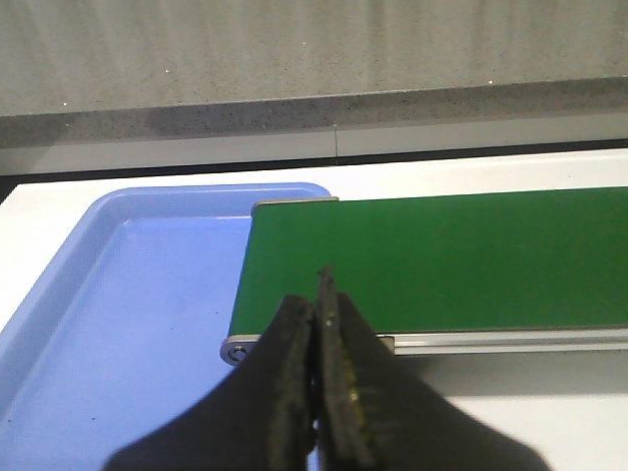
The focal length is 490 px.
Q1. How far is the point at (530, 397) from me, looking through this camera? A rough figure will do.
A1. 358 millimetres.

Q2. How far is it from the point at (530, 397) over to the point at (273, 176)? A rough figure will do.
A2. 375 millimetres.

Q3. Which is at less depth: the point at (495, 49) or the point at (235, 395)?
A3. The point at (235, 395).

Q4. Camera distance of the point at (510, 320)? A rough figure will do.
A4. 325 millimetres.

